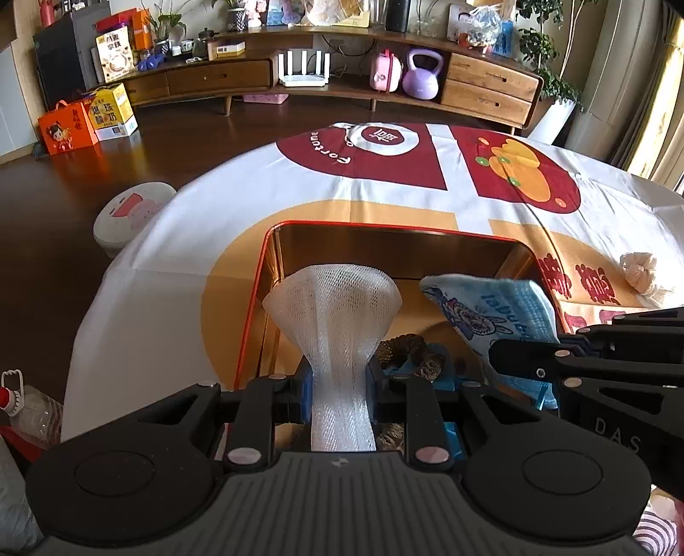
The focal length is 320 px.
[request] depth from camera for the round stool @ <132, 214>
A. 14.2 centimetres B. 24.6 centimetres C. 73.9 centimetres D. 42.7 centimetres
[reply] C
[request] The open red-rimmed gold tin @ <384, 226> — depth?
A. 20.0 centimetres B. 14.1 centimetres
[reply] A
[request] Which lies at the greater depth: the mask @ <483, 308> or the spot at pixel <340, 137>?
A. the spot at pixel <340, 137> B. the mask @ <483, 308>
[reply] A
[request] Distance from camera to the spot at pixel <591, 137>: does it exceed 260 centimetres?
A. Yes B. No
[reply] B
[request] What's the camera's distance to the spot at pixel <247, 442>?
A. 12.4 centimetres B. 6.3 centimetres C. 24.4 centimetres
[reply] B
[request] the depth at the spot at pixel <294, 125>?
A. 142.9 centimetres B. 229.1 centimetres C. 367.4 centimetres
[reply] A
